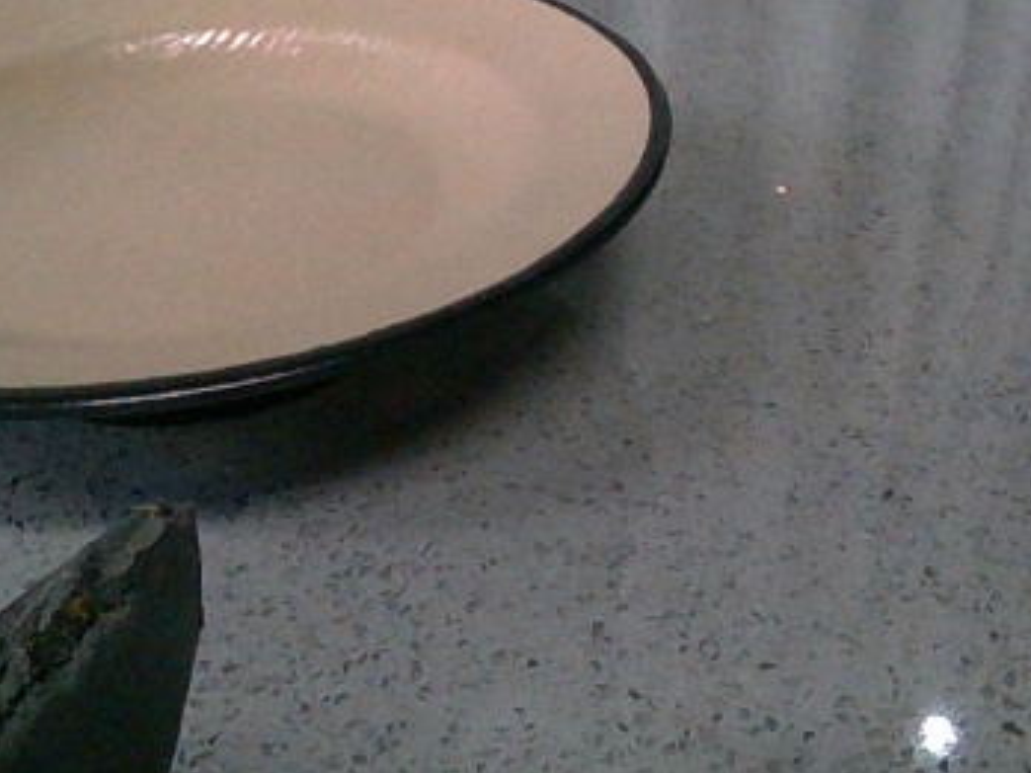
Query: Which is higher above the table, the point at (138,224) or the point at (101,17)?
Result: It's the point at (101,17).
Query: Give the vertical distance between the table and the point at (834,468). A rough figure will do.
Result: Its height is 0 mm.
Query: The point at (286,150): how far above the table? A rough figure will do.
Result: Its height is 21 mm.
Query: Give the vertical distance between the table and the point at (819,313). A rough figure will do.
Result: It's 0 mm up.
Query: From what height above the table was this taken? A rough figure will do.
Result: The camera is at 153 mm.
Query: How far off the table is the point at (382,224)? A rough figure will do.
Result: Its height is 20 mm.
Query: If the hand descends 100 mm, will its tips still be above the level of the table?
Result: No
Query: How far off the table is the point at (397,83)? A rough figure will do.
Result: Its height is 31 mm.
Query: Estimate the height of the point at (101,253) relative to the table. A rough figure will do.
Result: Its height is 15 mm.
